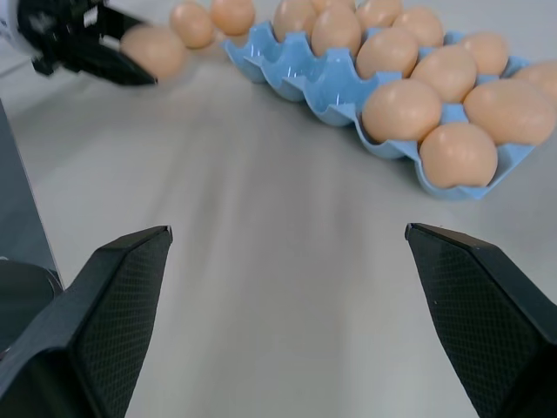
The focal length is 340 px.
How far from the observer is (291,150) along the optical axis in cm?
24.8

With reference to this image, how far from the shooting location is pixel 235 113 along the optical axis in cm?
27.9

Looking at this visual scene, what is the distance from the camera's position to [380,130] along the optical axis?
20.9 centimetres

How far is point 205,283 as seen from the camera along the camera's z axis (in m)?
0.188

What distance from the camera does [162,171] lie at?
0.800 ft

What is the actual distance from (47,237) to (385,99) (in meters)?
0.228

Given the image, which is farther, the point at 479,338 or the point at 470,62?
the point at 470,62

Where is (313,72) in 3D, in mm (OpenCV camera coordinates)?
(31, -107, 269)

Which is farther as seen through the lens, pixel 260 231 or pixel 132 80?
pixel 132 80

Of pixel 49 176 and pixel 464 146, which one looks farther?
pixel 49 176

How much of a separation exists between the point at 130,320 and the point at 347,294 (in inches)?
5.02

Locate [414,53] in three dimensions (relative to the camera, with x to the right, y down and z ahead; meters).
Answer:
(0.098, -0.109, 0.238)

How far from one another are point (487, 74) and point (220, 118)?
7.75 inches

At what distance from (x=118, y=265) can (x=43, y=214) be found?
204 mm

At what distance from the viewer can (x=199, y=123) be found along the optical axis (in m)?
0.274

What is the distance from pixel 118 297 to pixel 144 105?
26.2cm

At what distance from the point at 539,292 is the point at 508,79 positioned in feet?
0.652

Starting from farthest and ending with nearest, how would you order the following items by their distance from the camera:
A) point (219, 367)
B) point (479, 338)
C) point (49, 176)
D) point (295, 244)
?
point (49, 176) > point (295, 244) > point (219, 367) > point (479, 338)

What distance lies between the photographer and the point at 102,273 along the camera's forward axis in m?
0.067

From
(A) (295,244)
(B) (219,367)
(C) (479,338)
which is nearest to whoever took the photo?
(C) (479,338)

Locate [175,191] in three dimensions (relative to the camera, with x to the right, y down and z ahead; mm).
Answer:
(-67, -12, 232)

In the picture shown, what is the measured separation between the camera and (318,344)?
0.164 meters

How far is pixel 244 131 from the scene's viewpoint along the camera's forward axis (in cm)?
26.4
